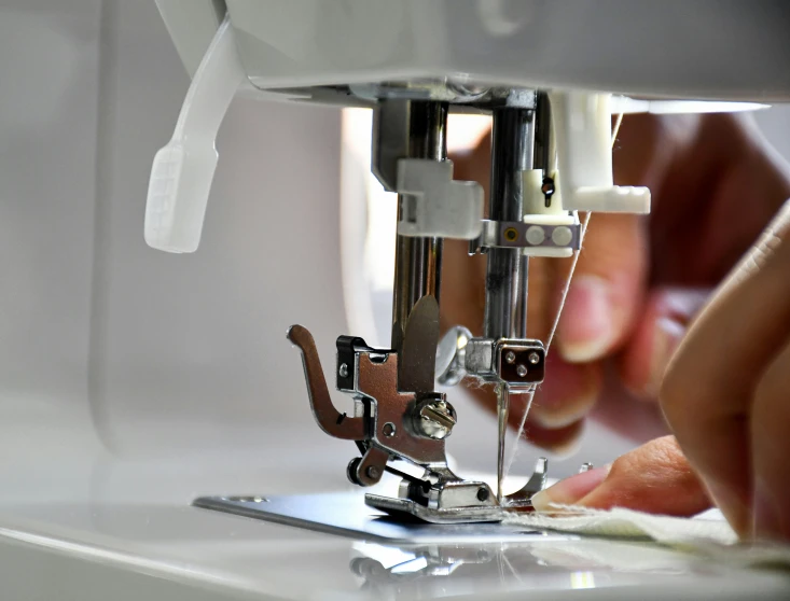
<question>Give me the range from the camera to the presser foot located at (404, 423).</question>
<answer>35.8cm</answer>
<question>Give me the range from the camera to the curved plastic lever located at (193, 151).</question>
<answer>33.0cm</answer>
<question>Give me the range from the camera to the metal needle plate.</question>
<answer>34.6cm</answer>
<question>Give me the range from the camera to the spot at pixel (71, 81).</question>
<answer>42.8cm</answer>
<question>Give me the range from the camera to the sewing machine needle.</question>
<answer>36.8cm</answer>
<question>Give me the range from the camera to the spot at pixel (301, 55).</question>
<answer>31.3cm</answer>
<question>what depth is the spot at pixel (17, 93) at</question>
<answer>42.2cm</answer>
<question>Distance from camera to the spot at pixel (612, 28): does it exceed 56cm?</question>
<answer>no</answer>
